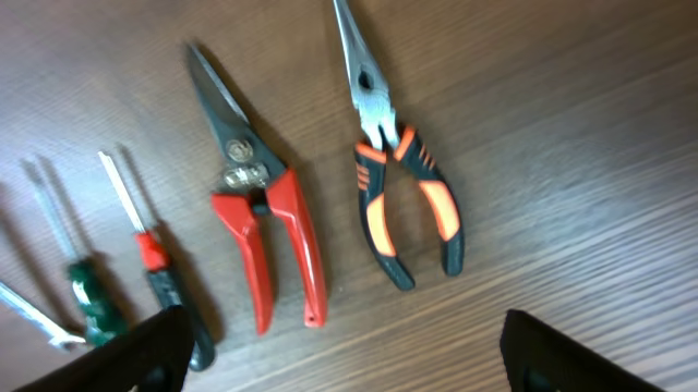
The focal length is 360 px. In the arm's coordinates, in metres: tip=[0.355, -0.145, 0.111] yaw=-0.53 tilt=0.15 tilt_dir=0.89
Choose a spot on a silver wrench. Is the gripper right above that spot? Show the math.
Silver wrench: at (63, 339)
Spot straight below the gripper: (342, 198)
Error right in the picture ≈ -0.187 m
Error up in the picture ≈ -0.098 m
Picture right, in the arm's axes = (cos(yaw), sin(yaw)) = (cos(-0.53), sin(-0.53)) = (0.863, -0.506)
Picture up, in the arm's axes = (-sin(yaw), cos(yaw)) = (0.506, 0.863)
Move = error right * picture right + error up * picture up = -0.187 * (0.863, -0.506) + (-0.098) * (0.506, 0.863) = (-0.211, 0.010) m
Target = tip + move = (0.355, -0.145) + (-0.211, 0.010) = (0.144, -0.135) m
Length of the move = sqrt((-0.211)^2 + 0.010^2) = 0.211 m
Lined up (within 0.02 m)? 0.211 >= 0.02, so no
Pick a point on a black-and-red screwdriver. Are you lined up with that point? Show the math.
Black-and-red screwdriver: at (168, 288)
Spot straight below the gripper: (342, 198)
Error right in the picture ≈ -0.105 m
Error up in the picture ≈ -0.052 m
Picture right, in the arm's axes = (cos(yaw), sin(yaw)) = (cos(-0.53), sin(-0.53)) = (0.863, -0.506)
Picture up, in the arm's axes = (-sin(yaw), cos(yaw)) = (0.506, 0.863)
Move = error right * picture right + error up * picture up = -0.105 * (0.863, -0.506) + (-0.052) * (0.506, 0.863) = (-0.117, 0.008) m
Target = tip + move = (0.355, -0.145) + (-0.117, 0.008) = (0.238, -0.137) m
Length of the move = sqrt((-0.117)^2 + 0.008^2) = 0.117 m
Lined up (within 0.02 m)? 0.117 >= 0.02, so no
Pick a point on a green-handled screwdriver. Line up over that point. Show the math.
Green-handled screwdriver: at (105, 321)
Spot straight below the gripper: (342, 198)
Error right in the picture ≈ -0.150 m
Error up in the picture ≈ -0.079 m
Picture right, in the arm's axes = (cos(yaw), sin(yaw)) = (cos(-0.53), sin(-0.53)) = (0.863, -0.506)
Picture up, in the arm's axes = (-sin(yaw), cos(yaw)) = (0.506, 0.863)
Move = error right * picture right + error up * picture up = -0.150 * (0.863, -0.506) + (-0.079) * (0.506, 0.863) = (-0.169, 0.008) m
Target = tip + move = (0.355, -0.145) + (-0.169, 0.008) = (0.186, -0.137) m
Length of the move = sqrt((-0.169)^2 + 0.008^2) = 0.169 m
Already lined up (within 0.02 m)? 0.169 >= 0.02, so no
